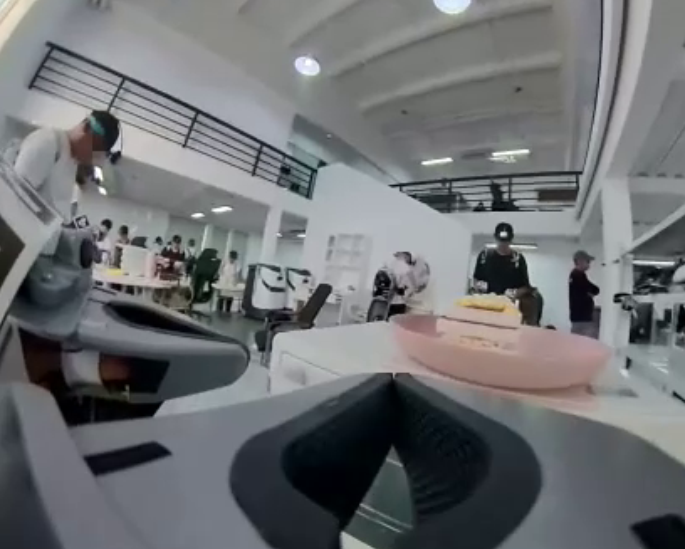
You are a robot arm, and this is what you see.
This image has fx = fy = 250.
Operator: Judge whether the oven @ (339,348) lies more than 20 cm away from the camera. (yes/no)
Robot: Yes
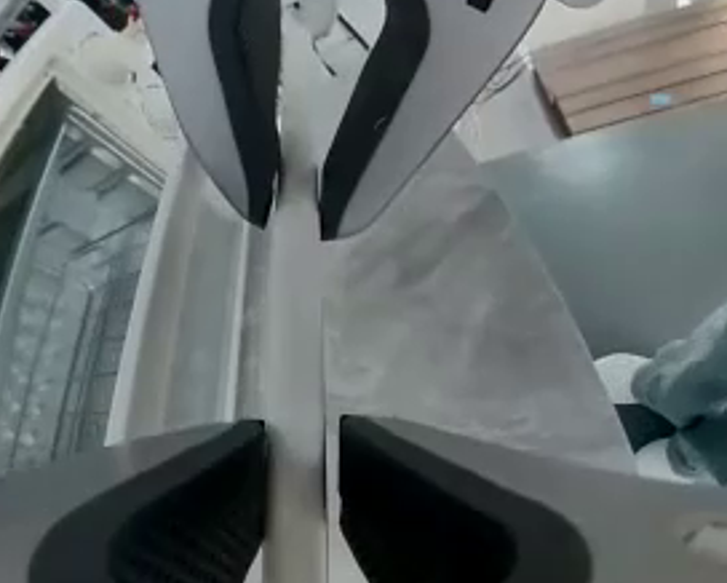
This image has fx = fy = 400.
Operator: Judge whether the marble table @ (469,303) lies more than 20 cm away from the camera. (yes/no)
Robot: Yes
